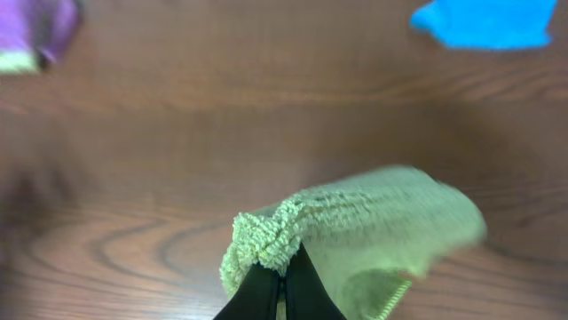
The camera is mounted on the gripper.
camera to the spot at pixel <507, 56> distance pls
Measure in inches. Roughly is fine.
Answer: Maybe 17 in.
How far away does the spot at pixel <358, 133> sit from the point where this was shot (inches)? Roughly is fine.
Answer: That's 16 in.
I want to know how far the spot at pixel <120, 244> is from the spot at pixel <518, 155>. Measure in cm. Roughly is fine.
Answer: ~55 cm
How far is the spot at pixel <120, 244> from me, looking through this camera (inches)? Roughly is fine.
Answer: Maybe 16 in.
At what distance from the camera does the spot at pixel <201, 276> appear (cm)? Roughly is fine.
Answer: It's about 37 cm away.
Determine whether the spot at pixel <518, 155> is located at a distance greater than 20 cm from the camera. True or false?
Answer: true
